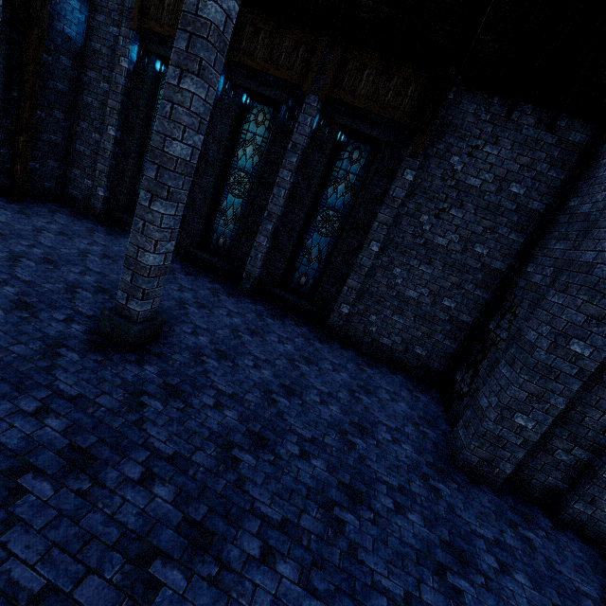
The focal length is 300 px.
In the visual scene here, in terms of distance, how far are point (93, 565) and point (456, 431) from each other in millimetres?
6074

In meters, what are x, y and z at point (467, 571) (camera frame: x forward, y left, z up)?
(3.80, -2.06, -3.37)

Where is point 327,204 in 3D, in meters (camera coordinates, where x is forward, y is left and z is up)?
(8.85, -0.71, 2.86)

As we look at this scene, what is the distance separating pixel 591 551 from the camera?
5027mm

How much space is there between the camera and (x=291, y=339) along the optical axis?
7910 mm

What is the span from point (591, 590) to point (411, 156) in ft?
27.9

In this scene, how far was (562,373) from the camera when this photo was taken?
485 cm

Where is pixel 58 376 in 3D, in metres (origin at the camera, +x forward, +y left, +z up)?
(4.05, 3.28, -0.98)

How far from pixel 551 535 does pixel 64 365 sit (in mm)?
8052

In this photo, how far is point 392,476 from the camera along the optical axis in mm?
4797

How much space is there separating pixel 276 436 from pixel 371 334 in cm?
503

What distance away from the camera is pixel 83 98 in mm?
9641

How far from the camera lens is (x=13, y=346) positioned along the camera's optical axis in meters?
4.22

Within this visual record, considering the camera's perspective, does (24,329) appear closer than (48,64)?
Yes

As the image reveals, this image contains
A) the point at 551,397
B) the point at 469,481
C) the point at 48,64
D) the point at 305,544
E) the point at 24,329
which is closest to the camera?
the point at 305,544

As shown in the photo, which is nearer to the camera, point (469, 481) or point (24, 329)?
point (24, 329)

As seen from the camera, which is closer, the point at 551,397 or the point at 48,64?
the point at 551,397

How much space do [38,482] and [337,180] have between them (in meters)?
8.51

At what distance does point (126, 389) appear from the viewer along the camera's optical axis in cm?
430

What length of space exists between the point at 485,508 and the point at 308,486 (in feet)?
10.5

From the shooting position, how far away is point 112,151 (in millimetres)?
9773

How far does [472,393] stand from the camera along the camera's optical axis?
6820mm

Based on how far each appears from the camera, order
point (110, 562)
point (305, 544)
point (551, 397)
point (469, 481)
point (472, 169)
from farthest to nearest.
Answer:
point (472, 169)
point (469, 481)
point (551, 397)
point (305, 544)
point (110, 562)
